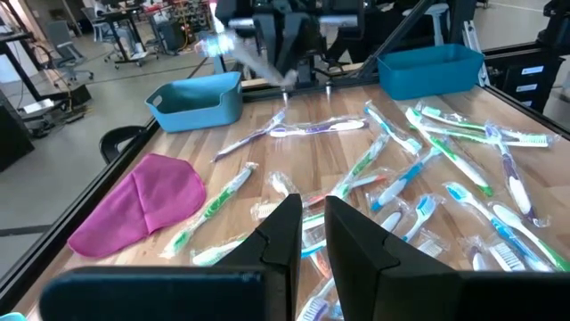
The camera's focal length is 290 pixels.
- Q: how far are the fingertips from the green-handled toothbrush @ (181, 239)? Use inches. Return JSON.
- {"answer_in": 12.0}
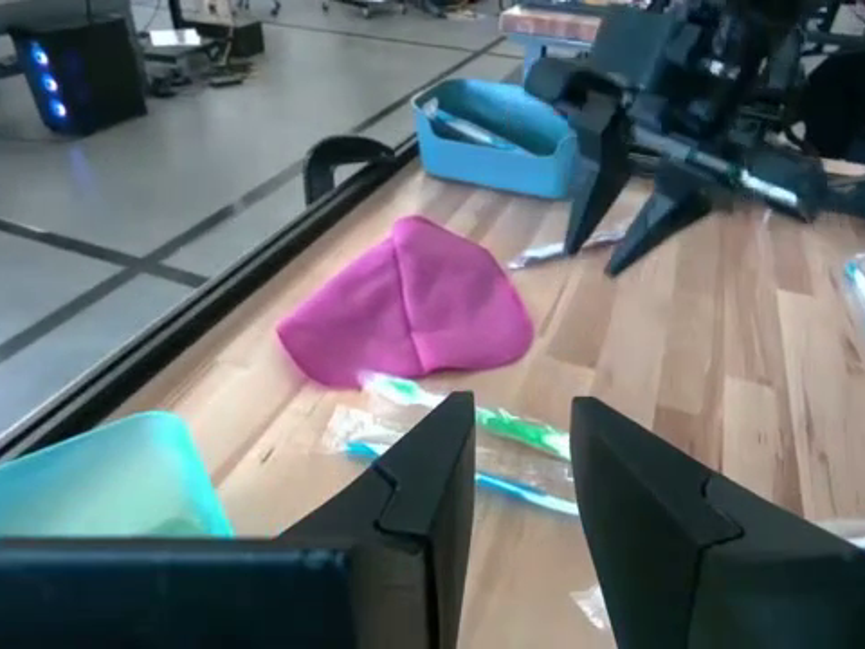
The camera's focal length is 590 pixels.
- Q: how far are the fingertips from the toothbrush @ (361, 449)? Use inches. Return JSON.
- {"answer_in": 9.8}
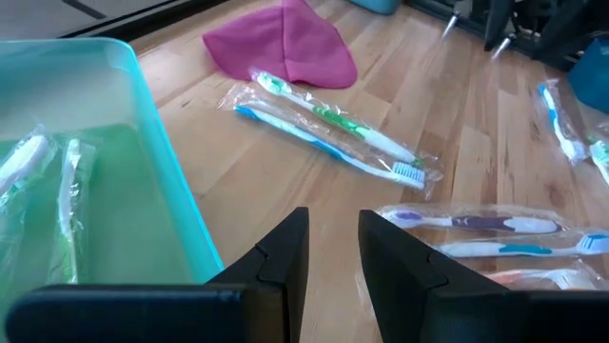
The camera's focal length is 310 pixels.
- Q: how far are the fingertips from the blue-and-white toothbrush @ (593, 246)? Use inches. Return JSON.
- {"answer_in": 11.5}
